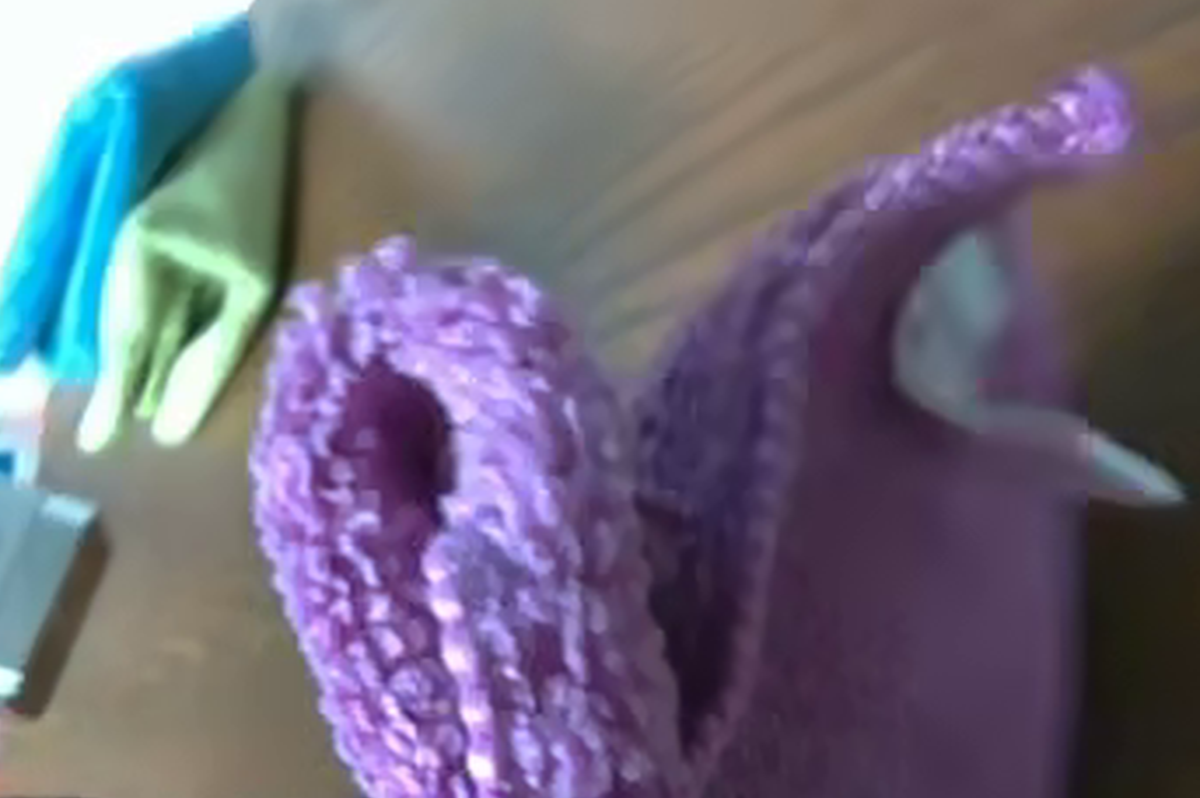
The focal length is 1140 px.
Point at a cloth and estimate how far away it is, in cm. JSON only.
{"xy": [190, 281], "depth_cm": 45.1}
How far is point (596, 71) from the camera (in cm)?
26.9
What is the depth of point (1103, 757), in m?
0.138
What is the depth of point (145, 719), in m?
0.503
